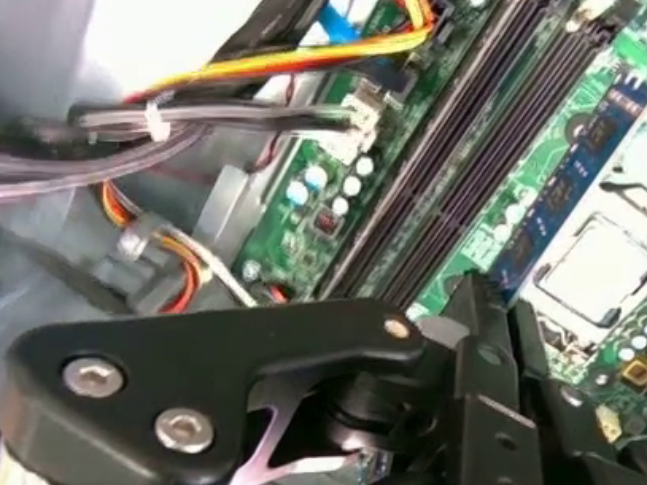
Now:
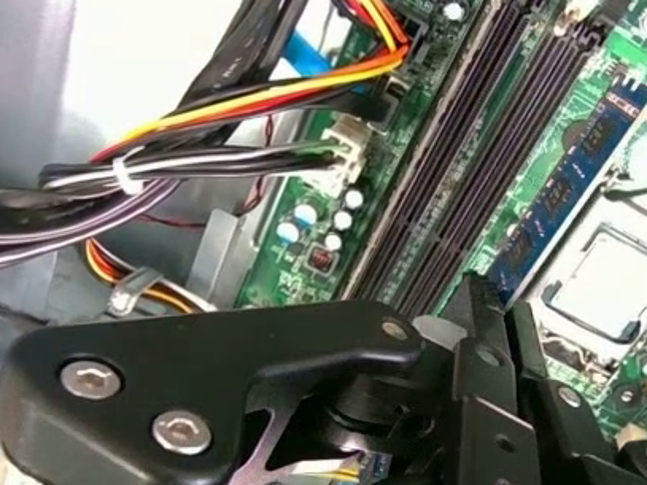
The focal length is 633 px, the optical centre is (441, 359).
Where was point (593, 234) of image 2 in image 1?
[586, 221]
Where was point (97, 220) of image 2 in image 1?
[121, 162]
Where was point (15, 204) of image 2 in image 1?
[44, 137]
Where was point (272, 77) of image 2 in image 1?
[304, 39]
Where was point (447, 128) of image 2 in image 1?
[459, 107]
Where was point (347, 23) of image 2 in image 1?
out of view
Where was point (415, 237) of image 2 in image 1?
[418, 209]
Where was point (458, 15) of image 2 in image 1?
[480, 1]
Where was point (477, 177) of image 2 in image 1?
[482, 157]
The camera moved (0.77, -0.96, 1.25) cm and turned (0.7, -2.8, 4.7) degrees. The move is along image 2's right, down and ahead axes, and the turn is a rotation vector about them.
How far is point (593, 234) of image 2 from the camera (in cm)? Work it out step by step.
Match in image 1: (586, 221)
Lens distortion: small
Without the rotation = (586, 221) rotated by (-0.7, 2.8, -4.7) degrees = (607, 215)
Disparity in y = 215 − 234 = -19 px
Pixels from centre = 215 − 359 = -144 px
Depth = (focal length × move down − pixels from centre × move ahead) ÷ disparity = (633 × (-0.96) − (-144) × 1.25) ÷ (-19) = (-607.68 − (-180)) ÷ (-19) = -427.68 ÷ (-19) = 22.5 cm
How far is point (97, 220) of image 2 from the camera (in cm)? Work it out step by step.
Match in image 1: (121, 162)
Lens distortion: small
Without the rotation = (121, 162) rotated by (-0.7, 2.8, -4.7) degrees = (146, 200)
Disparity in x = 146 − 97 = 49 px
Pixels from centre = 146 − 441 = -295 px
Depth = (focal length × move right − pixels from centre × move ahead) ÷ disparity = (633 × 0.77 − (-295) × 1.25) ÷ 49 = (487.41 − (-368.75)) ÷ 49 = 856.16 ÷ 49 = 17.5 cm
